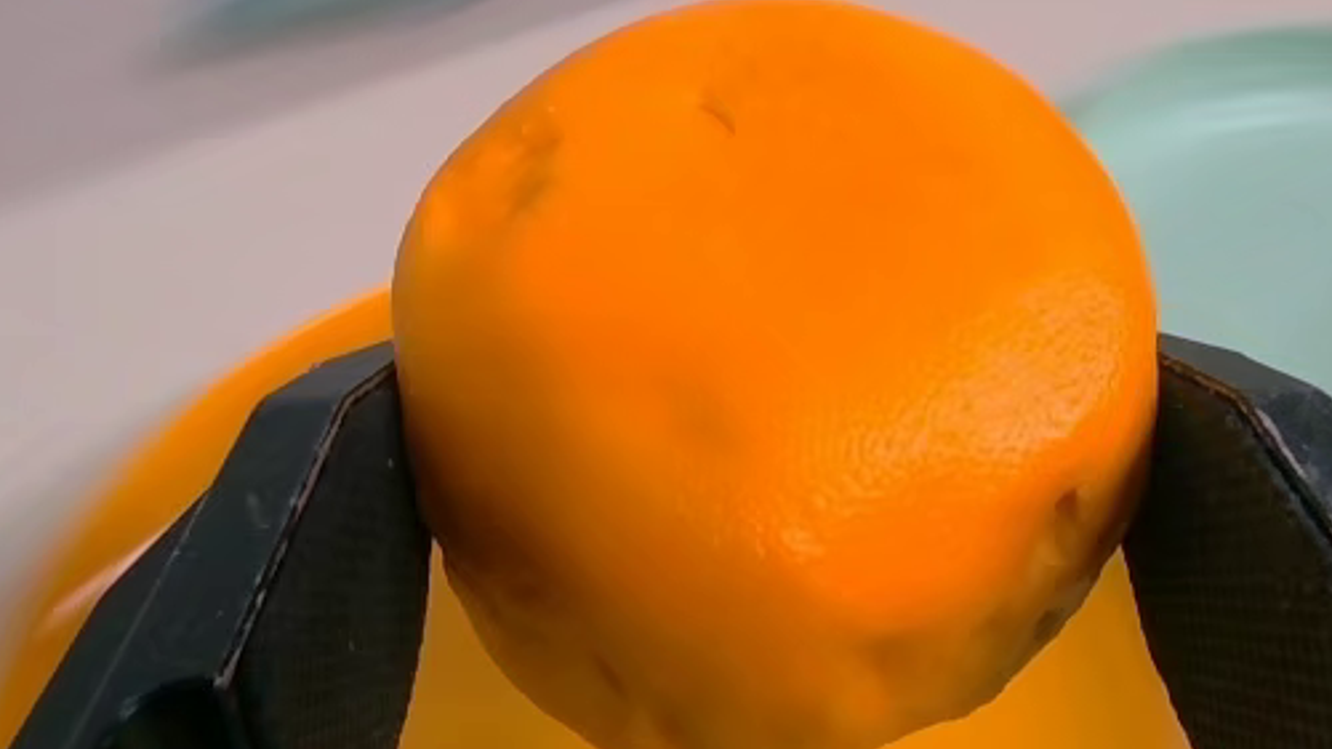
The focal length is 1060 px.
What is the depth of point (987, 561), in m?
0.071
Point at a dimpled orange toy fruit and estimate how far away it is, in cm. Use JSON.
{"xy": [773, 313], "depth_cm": 7.4}
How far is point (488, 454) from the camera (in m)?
0.076
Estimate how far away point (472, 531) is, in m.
0.080
